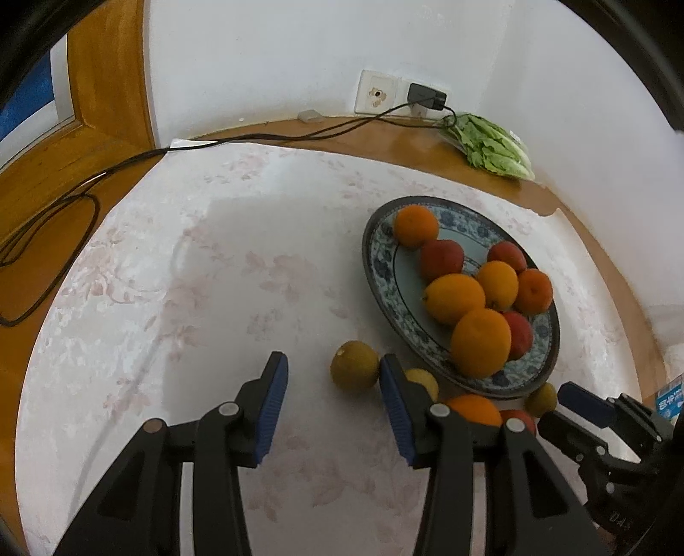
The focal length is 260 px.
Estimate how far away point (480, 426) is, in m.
0.070
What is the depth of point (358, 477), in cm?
10.1
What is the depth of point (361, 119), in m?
0.370
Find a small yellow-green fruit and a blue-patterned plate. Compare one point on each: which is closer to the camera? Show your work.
Small yellow-green fruit: pixel (355, 367), depth ≈ 11.3 cm
Blue-patterned plate: pixel (397, 286), depth ≈ 16.2 cm
Compare the depths: 11.3 < 16.2
Closer to the camera: small yellow-green fruit
